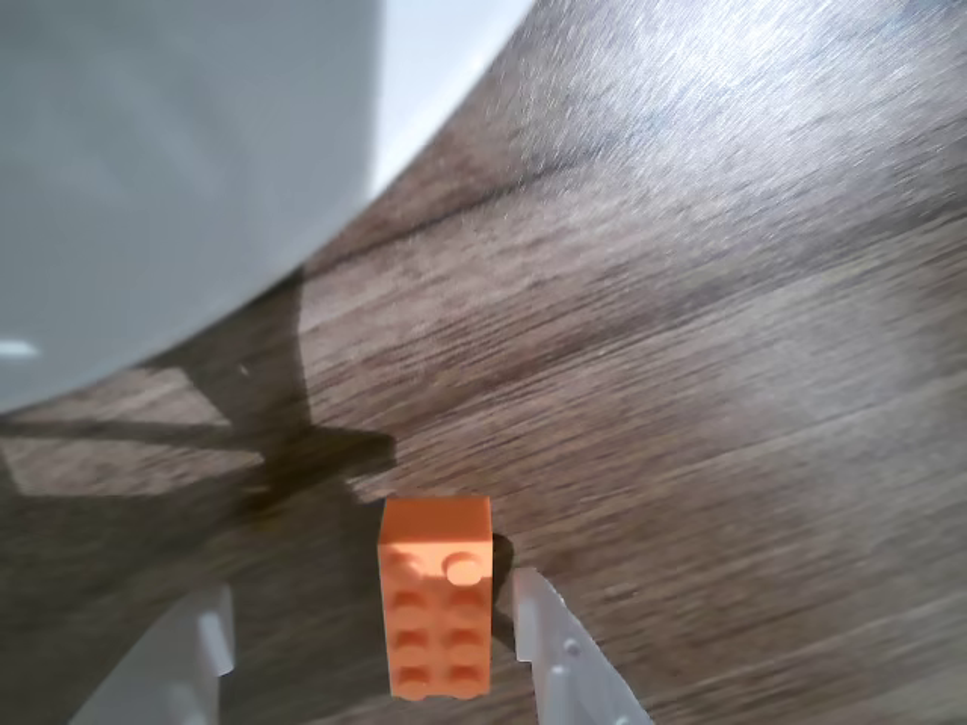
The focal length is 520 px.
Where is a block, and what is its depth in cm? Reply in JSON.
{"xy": [434, 539], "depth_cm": 8.7}
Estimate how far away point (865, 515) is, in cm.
9.7
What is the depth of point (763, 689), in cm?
11.4
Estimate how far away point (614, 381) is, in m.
0.09
